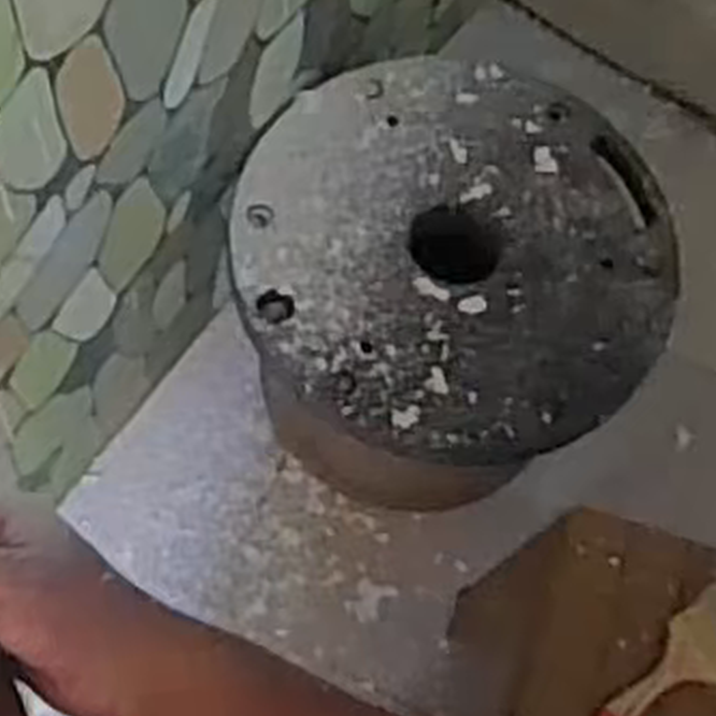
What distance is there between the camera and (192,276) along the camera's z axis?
1571 millimetres

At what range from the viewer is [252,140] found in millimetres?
1470

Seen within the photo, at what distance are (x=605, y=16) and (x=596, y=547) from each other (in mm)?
975

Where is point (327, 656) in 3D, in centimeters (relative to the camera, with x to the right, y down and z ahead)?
(-3.7, 36.3, 159.0)

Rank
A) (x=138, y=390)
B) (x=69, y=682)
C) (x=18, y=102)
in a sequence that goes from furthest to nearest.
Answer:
1. (x=138, y=390)
2. (x=18, y=102)
3. (x=69, y=682)

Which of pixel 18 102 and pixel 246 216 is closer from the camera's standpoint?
pixel 18 102

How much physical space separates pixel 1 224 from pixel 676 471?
1.058 meters

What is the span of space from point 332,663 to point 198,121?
2.223 ft

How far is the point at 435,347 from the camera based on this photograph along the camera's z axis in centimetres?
140.2

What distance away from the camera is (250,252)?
1.424 metres

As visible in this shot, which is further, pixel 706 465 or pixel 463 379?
pixel 706 465

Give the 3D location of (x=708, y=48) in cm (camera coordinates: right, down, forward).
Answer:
(48.6, -43.1, 188.3)

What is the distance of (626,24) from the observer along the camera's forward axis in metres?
1.918

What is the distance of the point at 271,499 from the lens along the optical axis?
1655 millimetres

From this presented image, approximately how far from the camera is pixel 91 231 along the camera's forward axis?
4.060 ft

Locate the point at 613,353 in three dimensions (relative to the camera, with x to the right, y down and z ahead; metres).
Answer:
(0.270, -0.004, 1.418)

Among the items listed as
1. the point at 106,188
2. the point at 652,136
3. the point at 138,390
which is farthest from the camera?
the point at 652,136

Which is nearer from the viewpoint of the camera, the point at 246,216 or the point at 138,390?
the point at 246,216

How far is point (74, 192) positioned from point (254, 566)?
0.633 meters

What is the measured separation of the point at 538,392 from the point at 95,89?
0.575 m

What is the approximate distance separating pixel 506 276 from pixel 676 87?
2.132 ft

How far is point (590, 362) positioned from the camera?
4.631 ft

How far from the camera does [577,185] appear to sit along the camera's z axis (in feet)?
4.909
